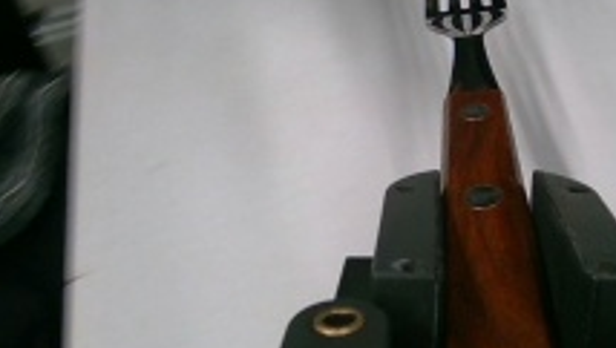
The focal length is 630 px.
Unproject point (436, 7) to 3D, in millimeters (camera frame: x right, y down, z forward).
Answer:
(37, -49, 179)

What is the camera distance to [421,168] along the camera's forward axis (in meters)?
0.203

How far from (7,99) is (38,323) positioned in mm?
119

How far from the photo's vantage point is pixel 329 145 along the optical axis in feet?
0.716

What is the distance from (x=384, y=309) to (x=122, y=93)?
0.206 m

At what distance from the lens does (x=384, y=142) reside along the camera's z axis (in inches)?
8.36

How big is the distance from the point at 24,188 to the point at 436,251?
275 mm

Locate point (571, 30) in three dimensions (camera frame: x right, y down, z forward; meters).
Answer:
(0.096, -0.053, 0.217)

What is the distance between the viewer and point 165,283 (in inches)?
8.14

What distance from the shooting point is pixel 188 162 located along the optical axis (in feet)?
0.758

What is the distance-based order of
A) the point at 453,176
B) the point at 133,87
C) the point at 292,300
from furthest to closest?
the point at 133,87 > the point at 292,300 > the point at 453,176

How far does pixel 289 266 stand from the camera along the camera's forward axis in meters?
0.198

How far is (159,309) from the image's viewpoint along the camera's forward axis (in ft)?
0.664

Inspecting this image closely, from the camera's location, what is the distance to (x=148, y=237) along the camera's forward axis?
0.717 feet

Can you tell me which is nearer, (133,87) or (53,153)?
(133,87)

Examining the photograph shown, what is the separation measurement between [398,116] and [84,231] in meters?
0.113

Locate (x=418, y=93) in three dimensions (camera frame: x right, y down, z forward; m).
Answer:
(0.040, -0.029, 0.220)

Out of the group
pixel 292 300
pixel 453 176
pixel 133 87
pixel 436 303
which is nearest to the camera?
pixel 436 303

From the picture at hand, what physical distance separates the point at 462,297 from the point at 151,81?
200mm

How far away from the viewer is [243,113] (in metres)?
0.237

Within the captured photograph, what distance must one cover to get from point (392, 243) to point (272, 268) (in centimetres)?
11.9

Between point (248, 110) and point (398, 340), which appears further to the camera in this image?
point (248, 110)

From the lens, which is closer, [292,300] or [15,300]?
[292,300]
